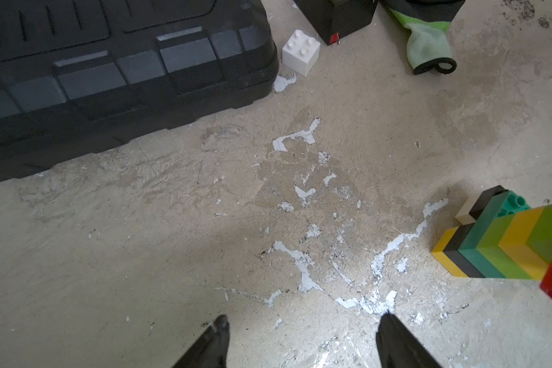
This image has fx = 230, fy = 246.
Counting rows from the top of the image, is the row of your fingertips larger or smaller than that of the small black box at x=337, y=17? The row number is larger for the fingertips.
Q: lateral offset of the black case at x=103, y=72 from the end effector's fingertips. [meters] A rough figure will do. About 0.14 meters to the left.
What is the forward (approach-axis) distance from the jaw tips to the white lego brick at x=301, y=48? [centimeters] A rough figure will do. About 23 centimeters.
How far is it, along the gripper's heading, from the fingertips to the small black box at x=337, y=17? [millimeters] 247 millimeters from the fingertips.
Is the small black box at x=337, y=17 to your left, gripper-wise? No.
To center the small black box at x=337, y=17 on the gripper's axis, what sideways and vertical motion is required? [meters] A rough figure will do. Aligning the claw with the small black box at x=337, y=17 in the gripper frame takes 0.03 meters to the right and 0.14 meters up.
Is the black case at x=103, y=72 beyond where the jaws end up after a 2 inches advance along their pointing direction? Yes.
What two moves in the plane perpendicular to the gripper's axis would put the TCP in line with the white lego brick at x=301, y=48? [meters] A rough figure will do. It's 0.01 meters to the left and 0.11 meters up in the gripper's frame.
